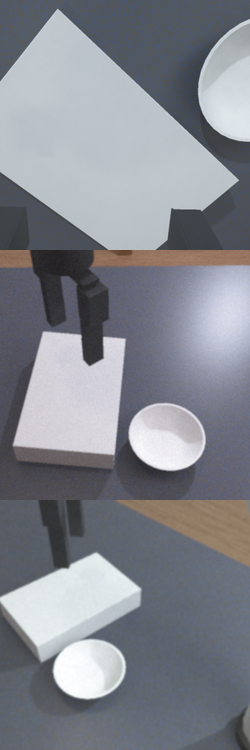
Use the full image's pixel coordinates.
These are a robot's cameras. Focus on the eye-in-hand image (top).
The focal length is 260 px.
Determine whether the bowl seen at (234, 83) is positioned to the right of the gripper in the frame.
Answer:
yes
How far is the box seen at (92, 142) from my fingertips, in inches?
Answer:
3.7 inches
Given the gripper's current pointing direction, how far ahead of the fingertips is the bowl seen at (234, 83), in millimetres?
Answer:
139 millimetres
